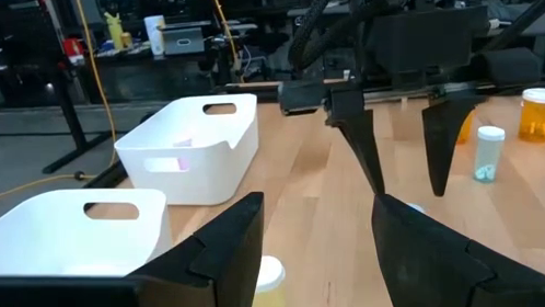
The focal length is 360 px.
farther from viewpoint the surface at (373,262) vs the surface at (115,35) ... The surface at (115,35)
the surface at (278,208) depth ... 41.9 cm
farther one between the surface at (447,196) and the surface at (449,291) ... The surface at (447,196)
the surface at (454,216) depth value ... 36.4 cm
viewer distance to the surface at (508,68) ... 24.5 cm
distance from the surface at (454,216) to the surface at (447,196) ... 3.8 cm
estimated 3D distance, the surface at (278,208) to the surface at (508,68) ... 26.9 cm
